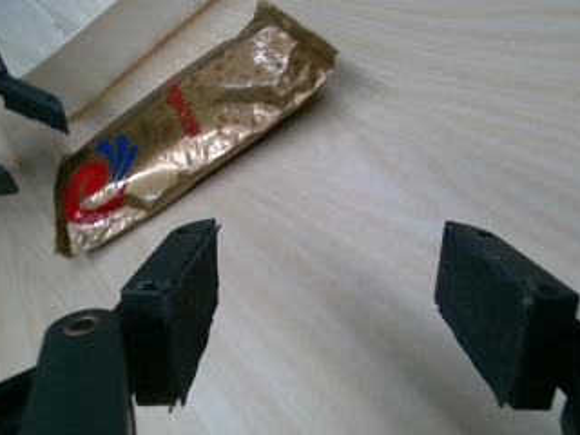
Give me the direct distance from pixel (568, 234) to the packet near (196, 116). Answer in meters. About 0.190 m.
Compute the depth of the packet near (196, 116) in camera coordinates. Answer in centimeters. About 22.8 cm.
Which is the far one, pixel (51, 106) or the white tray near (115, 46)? The white tray near (115, 46).
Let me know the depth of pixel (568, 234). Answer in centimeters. About 14.9 cm.
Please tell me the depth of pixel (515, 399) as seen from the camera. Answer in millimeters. About 71 mm.
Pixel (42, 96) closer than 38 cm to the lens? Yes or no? Yes.
